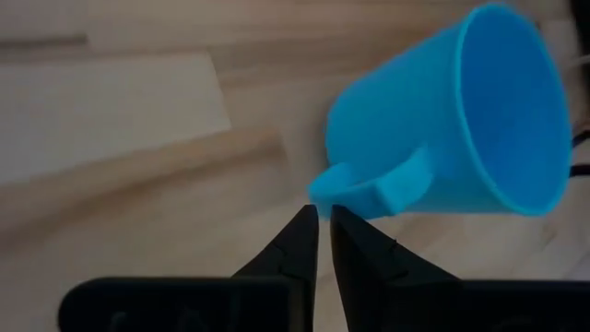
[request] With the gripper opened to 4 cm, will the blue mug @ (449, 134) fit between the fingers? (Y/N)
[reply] N.
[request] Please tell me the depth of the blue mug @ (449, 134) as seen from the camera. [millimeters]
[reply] Around 107 mm.
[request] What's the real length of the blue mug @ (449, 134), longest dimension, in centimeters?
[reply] It's about 11.4 cm long.
